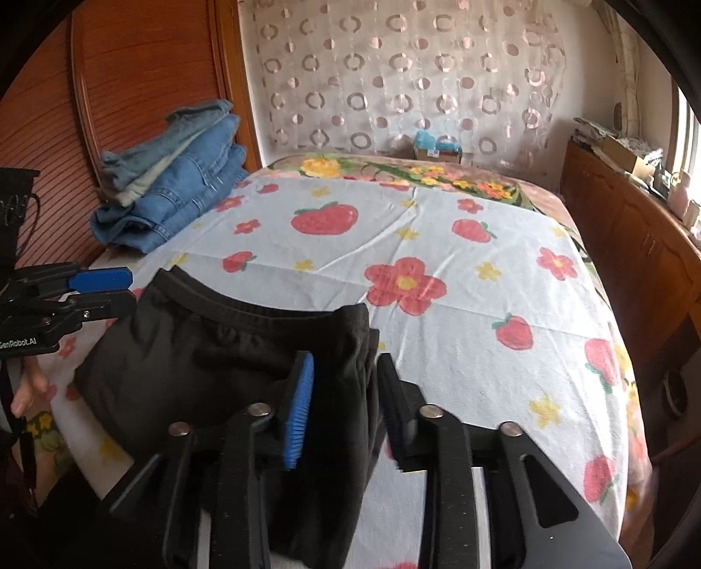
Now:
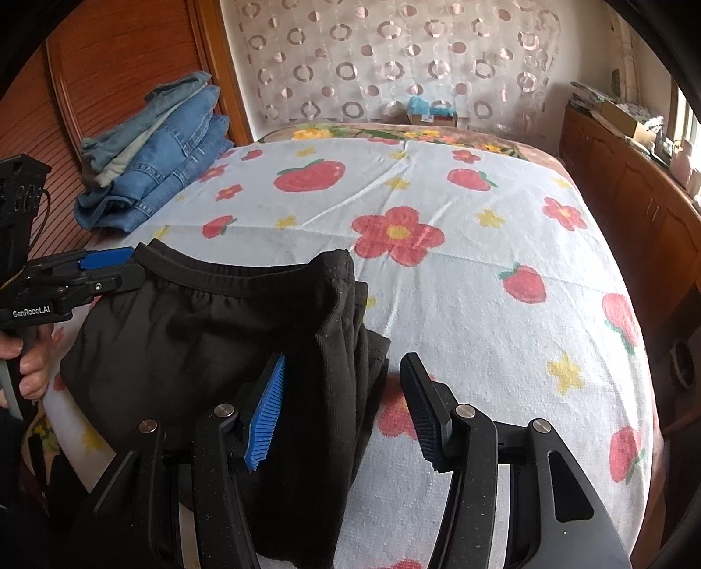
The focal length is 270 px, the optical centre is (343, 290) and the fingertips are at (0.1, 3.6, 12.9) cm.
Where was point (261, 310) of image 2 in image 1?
[285, 350]
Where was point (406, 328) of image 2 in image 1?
[411, 372]
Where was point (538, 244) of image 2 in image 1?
[530, 295]
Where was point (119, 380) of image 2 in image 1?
[139, 398]
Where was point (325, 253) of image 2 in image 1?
[346, 307]
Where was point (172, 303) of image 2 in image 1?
[195, 333]
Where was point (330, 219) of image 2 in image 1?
[345, 265]
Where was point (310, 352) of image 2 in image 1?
[330, 391]
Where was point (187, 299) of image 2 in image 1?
[211, 331]
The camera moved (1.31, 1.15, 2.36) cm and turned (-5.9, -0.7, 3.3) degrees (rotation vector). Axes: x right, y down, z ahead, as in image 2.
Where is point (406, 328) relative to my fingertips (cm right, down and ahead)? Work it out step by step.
Match in image 1: (411, 372)
Lens distortion: too large to triangulate
Depth ≈ 14.3 cm
Right of the camera ≈ 3.5 cm
Down from the camera ≈ 2.1 cm
From the fingertips = (right, down, depth) − fingertips = (3.5, 2.1, 14.3) − (0.1, 3.6, 12.9) = (3.4, -1.5, 1.4) cm
Between the fingers? no
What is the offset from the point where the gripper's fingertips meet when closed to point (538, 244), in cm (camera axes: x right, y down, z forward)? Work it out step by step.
Match in image 1: (530, 295)
Lens distortion: too large to triangulate
Depth ≈ 17.1 cm
Right of the camera ≈ 15.6 cm
Down from the camera ≈ -3.7 cm
From the fingertips = (right, down, depth) − fingertips = (15.6, -3.7, 17.1) − (0.1, 3.6, 12.9) = (15.5, -7.3, 4.2) cm
Between the fingers? no
